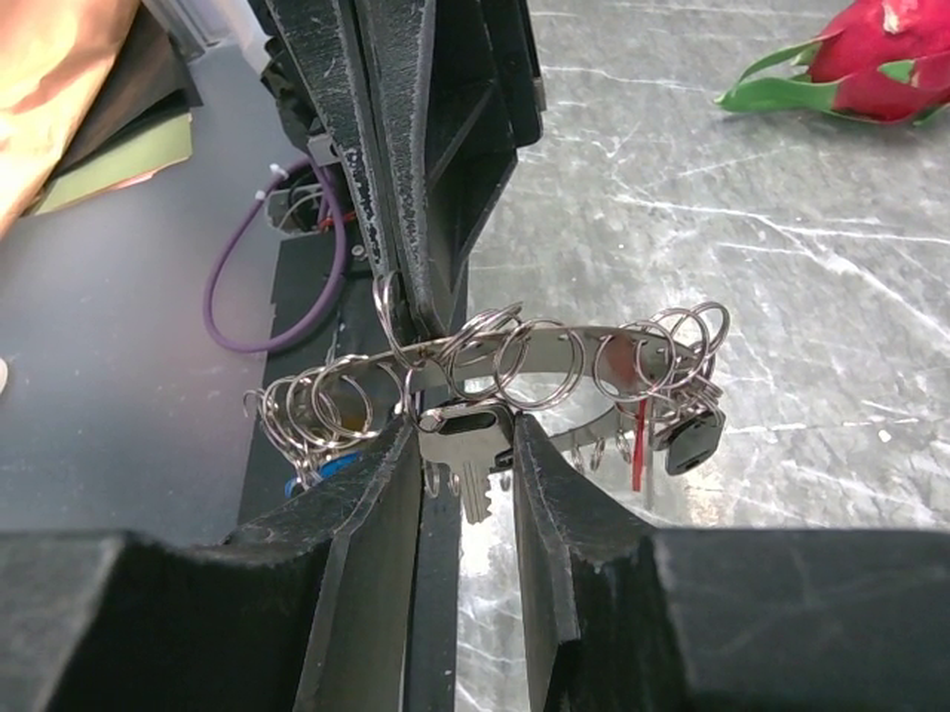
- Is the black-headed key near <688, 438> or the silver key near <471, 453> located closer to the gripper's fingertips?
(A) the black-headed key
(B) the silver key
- (B) the silver key
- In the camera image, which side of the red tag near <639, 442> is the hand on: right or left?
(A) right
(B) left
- (B) left
